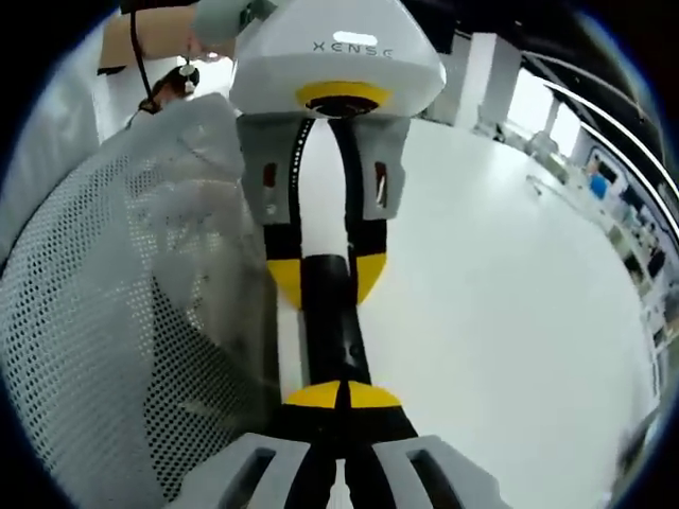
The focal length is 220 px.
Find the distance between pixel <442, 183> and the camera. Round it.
I'd say 32 cm.
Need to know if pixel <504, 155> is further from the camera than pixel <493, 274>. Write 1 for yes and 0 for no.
1
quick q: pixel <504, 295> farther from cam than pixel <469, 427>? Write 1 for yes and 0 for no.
1
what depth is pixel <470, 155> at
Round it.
It's 46 cm away.
